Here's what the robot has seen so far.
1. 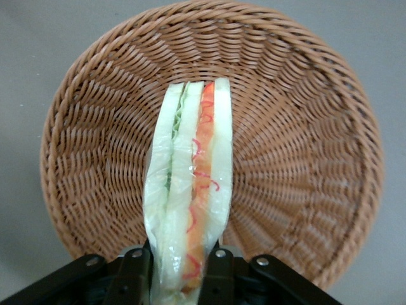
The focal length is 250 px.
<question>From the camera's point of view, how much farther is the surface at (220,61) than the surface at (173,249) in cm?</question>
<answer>11cm</answer>
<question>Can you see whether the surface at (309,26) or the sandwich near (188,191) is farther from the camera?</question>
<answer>The surface at (309,26)</answer>
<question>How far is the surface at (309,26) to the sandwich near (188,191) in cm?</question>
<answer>20cm</answer>
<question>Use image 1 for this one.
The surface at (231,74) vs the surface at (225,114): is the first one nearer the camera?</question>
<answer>No</answer>
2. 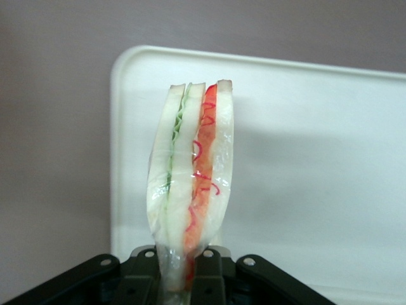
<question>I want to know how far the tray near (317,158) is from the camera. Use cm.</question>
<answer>26cm</answer>
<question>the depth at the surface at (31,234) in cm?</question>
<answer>30cm</answer>
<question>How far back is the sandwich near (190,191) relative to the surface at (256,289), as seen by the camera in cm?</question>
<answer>3cm</answer>
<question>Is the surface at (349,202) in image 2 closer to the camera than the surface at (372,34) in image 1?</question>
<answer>No</answer>
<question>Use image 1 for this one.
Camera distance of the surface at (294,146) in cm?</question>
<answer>24cm</answer>
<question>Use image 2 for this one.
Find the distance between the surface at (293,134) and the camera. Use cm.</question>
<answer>25cm</answer>
